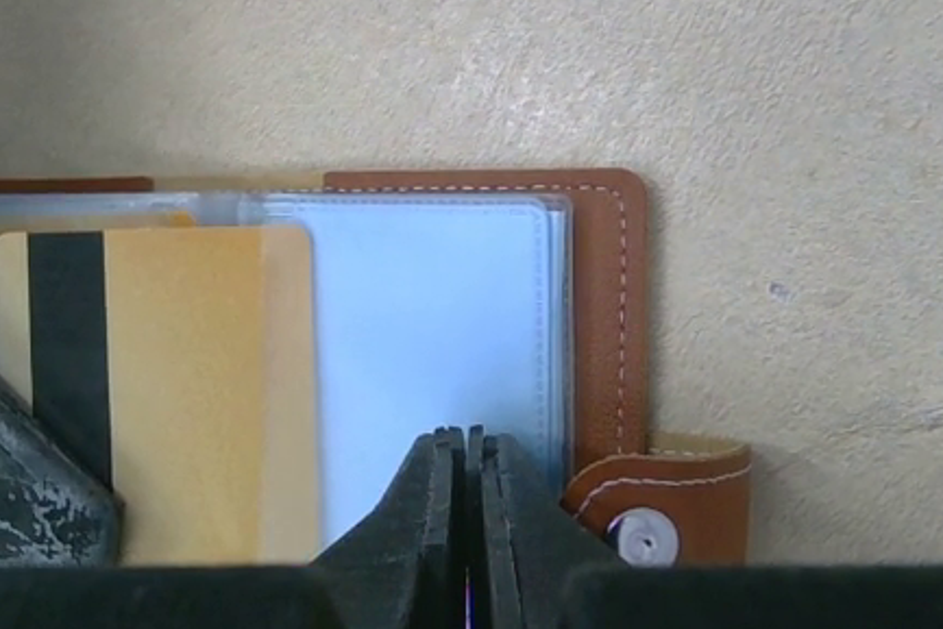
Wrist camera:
Q1. Tell me the move, in the camera's own directions (left/right, up/down, forward/back), that brings the light blue card seen at (425, 303) to where the orange-yellow card seen at (197, 368) is. Report lengths in mm. Roughly is fine.
A1. left 39 mm; down 11 mm; forward 4 mm

Q2. Is the snap strap seen at (654, 510) inside the sphere of radius 50 mm centered on the gripper fingertips? Yes or no?
A2. yes

Q3. I need the light blue card seen at (425, 303) at the card holder seen at (606, 292). Do I move it left or right in the picture?
A3. right

Q4. The snap strap seen at (654, 510) doesn't move. Which direction in the frame, up or down, does the card holder seen at (606, 292) have to travel to reach it?
A4. down

